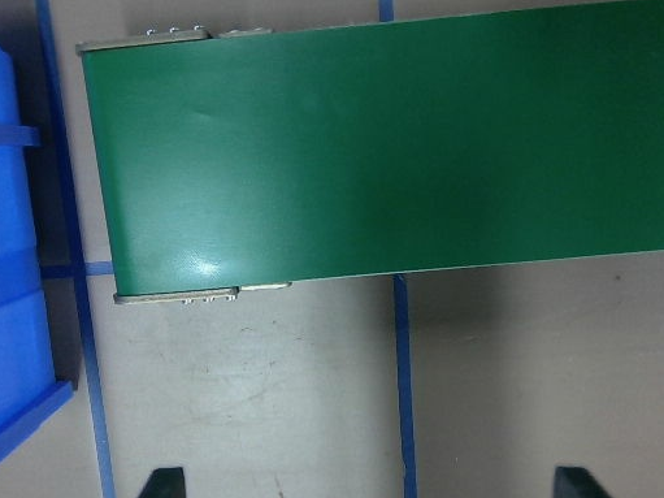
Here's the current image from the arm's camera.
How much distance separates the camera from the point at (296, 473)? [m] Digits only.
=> 0.472
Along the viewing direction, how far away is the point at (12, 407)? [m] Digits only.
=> 0.396
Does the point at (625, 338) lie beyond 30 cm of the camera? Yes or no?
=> yes
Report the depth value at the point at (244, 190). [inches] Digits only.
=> 14.7
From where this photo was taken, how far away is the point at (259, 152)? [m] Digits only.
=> 0.369
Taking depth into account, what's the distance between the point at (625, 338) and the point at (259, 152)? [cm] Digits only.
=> 30.6
